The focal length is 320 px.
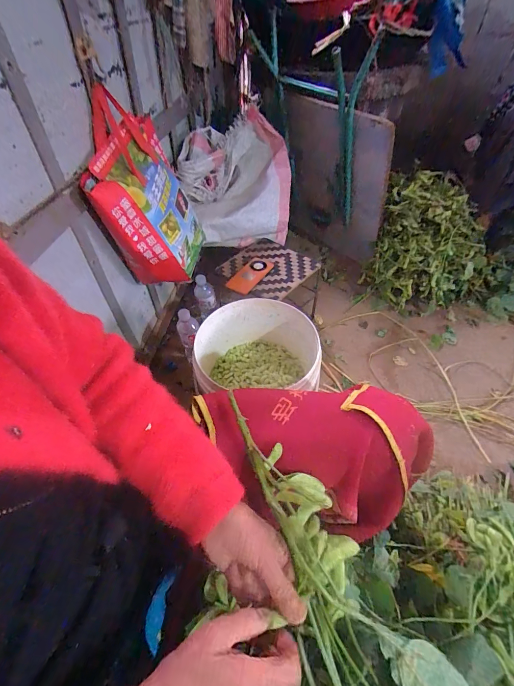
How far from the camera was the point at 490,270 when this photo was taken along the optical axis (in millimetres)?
1168

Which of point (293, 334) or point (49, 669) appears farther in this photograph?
point (293, 334)

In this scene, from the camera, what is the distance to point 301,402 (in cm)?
40.5

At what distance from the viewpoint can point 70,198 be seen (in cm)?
59.8

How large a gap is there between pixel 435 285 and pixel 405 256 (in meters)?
0.14

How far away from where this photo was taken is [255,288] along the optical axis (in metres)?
0.90

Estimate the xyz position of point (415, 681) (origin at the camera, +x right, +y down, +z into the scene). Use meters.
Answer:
(0.148, 0.317, 0.304)

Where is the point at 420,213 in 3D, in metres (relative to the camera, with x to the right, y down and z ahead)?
(0.517, -0.408, 1.021)

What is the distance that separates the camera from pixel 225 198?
3.362 feet

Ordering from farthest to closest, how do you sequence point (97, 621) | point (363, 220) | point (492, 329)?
point (363, 220), point (492, 329), point (97, 621)

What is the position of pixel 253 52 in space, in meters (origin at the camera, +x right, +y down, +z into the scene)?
(-0.014, -1.045, 1.166)

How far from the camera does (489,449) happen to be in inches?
33.13

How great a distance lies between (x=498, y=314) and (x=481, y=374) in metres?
0.31

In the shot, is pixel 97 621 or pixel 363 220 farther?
pixel 363 220

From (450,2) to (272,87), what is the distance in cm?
56.5

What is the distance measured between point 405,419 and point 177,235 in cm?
63.3

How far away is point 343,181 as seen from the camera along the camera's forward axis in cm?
112.5

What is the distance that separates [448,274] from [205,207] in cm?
83.5

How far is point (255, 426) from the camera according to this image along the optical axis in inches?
15.92

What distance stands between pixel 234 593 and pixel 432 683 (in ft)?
0.67

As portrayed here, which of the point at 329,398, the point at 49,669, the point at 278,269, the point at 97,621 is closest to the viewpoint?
the point at 49,669

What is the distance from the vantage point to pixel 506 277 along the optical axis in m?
1.14

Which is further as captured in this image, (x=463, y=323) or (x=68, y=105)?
(x=463, y=323)
